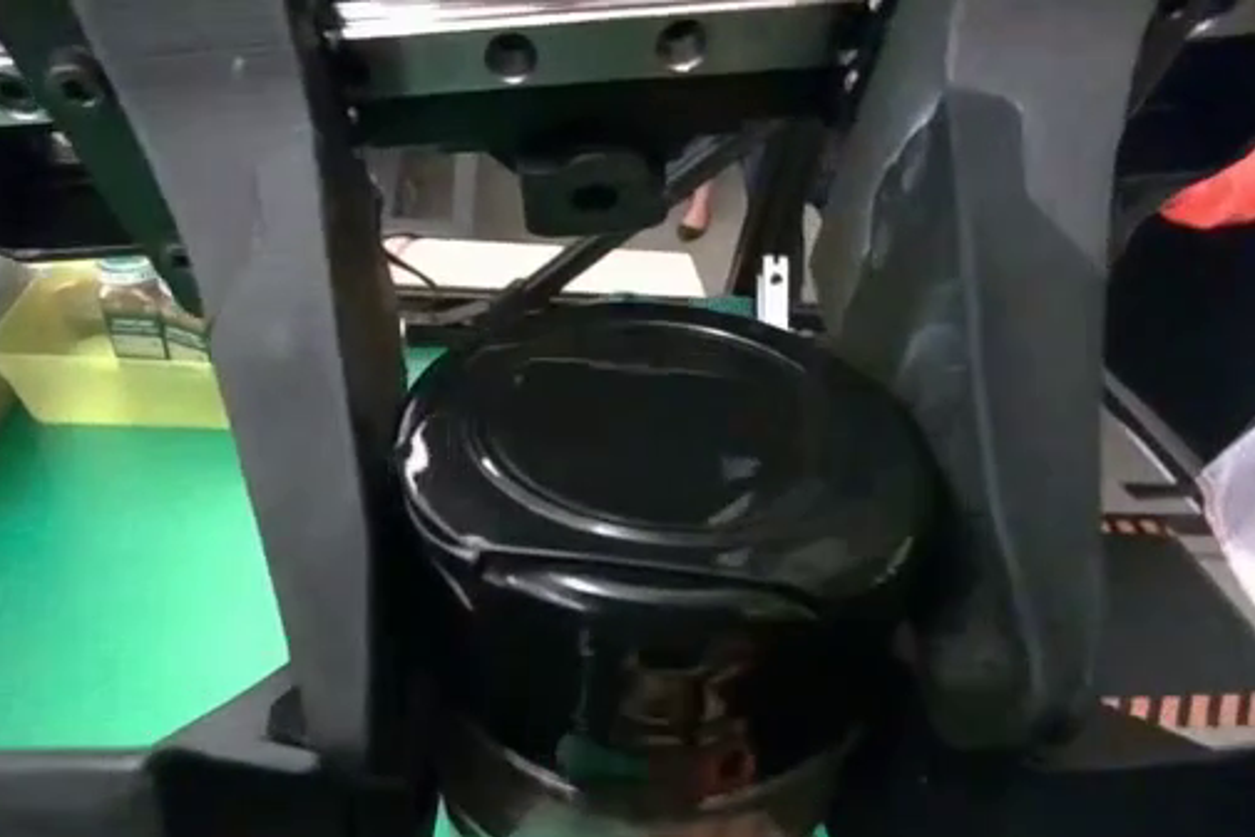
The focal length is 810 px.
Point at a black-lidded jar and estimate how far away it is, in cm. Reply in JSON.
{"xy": [664, 470], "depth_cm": 6.8}
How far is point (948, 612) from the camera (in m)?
0.07
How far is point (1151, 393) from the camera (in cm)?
241.7
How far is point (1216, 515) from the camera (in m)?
2.10
